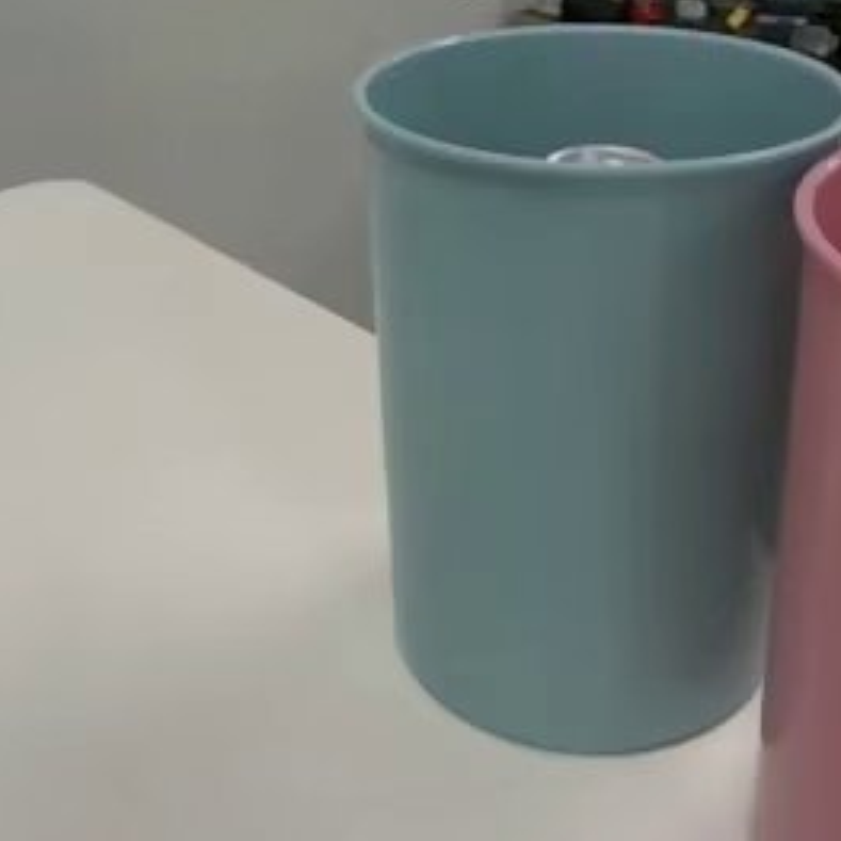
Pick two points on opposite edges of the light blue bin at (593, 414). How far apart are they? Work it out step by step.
Physical size ≈ 26.5 cm
Opposite edges: (607, 30), (607, 753)
Size in the image = 753 − 30 = 723 px
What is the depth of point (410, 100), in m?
0.454
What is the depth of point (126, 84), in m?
1.585
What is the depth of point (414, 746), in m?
0.446
